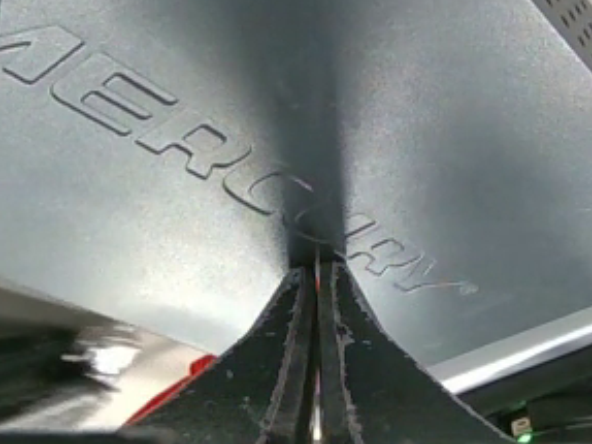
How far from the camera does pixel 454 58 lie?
10.2cm

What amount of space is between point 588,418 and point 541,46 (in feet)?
0.59

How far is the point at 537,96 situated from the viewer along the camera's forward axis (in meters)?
0.11

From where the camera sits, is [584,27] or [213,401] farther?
[584,27]

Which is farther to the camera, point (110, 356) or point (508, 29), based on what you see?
point (110, 356)

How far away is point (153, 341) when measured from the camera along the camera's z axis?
22.2 cm

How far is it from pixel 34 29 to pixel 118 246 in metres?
0.05

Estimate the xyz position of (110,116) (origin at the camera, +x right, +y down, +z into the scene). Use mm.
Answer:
(-25, -14, 111)

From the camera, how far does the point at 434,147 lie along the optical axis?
0.12 m

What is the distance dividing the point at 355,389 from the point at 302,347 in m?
0.01

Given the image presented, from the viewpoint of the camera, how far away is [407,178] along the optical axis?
0.12m

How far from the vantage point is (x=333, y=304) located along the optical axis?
0.12 meters

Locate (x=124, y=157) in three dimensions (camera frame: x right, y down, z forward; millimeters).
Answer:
(-25, -9, 119)

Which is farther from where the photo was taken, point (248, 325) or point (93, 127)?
point (248, 325)

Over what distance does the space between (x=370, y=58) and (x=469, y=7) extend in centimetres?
1.4

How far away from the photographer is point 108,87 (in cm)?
10.6

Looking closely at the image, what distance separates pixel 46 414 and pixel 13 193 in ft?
0.33

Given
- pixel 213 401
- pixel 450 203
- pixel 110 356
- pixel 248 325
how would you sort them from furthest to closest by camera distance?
pixel 110 356 → pixel 248 325 → pixel 450 203 → pixel 213 401

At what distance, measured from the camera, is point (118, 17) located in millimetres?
96

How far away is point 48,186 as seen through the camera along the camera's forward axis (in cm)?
12.3

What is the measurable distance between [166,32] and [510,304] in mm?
95

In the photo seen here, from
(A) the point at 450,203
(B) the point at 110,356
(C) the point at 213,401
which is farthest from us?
(B) the point at 110,356

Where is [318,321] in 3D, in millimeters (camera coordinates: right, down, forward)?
(3, 14, 115)
